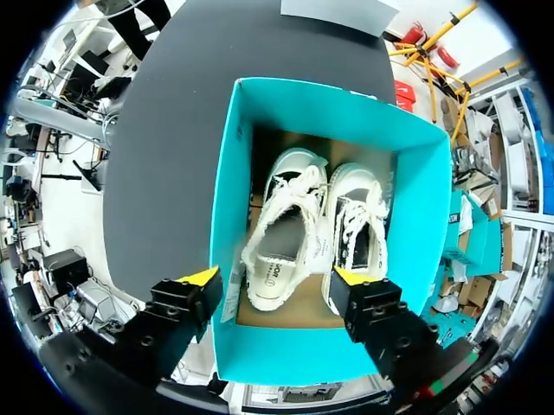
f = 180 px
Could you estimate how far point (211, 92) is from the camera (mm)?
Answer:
297
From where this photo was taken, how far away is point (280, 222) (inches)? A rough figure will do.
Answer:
9
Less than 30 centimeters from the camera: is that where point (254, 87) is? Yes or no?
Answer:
yes
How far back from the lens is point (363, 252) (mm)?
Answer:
242
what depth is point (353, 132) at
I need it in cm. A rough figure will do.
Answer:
25
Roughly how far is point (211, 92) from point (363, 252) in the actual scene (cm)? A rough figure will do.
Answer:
40
